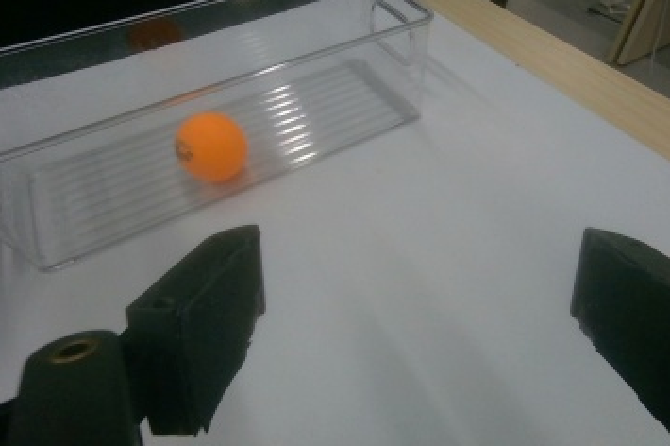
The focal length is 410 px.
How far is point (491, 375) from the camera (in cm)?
18.5
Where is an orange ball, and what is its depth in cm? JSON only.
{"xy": [212, 146], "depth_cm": 23.1}
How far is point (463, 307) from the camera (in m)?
0.21
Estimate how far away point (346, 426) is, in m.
0.17
